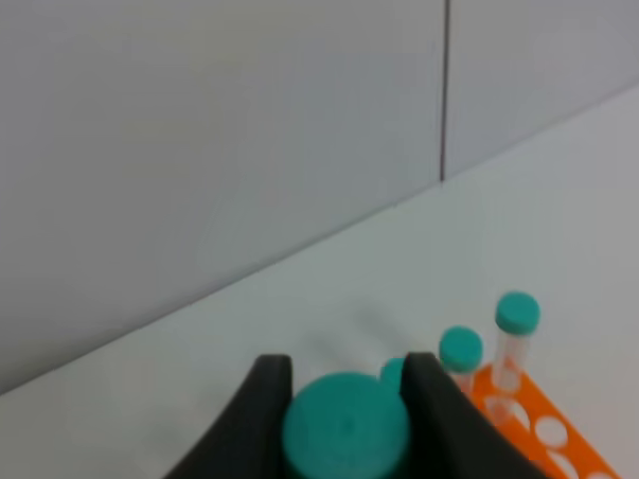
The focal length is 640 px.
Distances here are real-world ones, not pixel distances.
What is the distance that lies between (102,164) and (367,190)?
0.23m

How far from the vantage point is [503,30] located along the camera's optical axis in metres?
0.53

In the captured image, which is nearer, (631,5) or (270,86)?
(270,86)

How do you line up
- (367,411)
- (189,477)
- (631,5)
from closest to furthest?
(189,477) < (367,411) < (631,5)

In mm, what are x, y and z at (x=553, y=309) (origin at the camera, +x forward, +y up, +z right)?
(459, -50, 166)

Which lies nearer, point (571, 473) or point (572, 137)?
point (571, 473)

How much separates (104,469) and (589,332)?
0.33 meters

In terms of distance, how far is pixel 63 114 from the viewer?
40.0cm

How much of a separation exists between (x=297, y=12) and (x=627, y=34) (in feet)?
1.20

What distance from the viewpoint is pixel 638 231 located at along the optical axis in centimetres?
51.2

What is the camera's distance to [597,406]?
1.283 feet

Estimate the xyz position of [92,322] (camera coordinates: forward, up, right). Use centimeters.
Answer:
(50.0, -6.4, -17.4)

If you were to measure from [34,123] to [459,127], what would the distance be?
0.36 metres

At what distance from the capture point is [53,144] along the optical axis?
40.8 cm

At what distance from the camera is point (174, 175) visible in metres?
0.47

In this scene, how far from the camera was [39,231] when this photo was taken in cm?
43.3

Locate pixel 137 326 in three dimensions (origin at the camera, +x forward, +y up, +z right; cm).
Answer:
(52.2, -7.0, -14.6)

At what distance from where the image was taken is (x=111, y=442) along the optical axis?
0.43 meters

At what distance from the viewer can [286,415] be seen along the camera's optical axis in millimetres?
100

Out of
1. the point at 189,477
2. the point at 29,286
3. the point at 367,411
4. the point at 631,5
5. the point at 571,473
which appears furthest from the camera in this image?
the point at 631,5

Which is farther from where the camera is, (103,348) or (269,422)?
(103,348)

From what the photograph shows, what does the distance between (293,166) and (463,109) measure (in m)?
0.17

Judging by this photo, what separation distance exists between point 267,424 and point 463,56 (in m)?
0.50
